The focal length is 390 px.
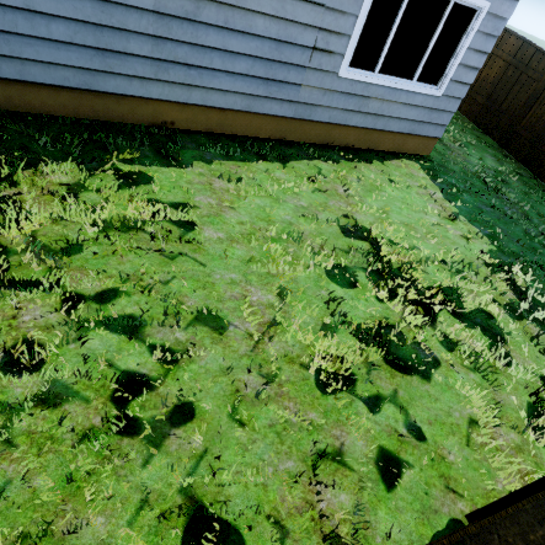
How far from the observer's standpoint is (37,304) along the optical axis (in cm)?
325

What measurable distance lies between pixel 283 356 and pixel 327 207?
2.46m

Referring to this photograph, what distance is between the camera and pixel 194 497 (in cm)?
254

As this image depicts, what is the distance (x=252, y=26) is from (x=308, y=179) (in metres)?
2.01

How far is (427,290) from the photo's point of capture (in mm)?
4474

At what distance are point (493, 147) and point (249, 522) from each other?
30.3ft

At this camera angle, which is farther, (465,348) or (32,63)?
(32,63)

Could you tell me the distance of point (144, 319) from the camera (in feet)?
10.8

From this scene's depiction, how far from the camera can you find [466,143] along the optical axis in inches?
330

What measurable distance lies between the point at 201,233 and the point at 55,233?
131 cm

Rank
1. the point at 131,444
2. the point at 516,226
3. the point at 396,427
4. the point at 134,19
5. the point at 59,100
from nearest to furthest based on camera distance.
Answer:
the point at 131,444
the point at 396,427
the point at 134,19
the point at 59,100
the point at 516,226

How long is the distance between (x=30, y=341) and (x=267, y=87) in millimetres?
4181

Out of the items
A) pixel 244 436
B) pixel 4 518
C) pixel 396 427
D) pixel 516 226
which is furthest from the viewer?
pixel 516 226

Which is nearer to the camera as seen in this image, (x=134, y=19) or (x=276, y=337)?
(x=276, y=337)

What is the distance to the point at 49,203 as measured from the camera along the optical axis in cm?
402

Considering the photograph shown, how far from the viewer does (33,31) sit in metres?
4.25

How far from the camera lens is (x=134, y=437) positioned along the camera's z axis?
2755 millimetres

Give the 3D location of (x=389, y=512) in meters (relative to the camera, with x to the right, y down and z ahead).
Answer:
(0.83, 1.68, 2.78)

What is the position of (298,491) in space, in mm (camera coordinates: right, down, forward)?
(184, 1445, 2670)

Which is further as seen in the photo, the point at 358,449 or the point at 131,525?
the point at 358,449

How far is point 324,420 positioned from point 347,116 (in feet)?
15.5

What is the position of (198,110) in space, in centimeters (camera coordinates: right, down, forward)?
(-98, -222, 536)

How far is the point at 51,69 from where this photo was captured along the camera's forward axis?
4564 mm
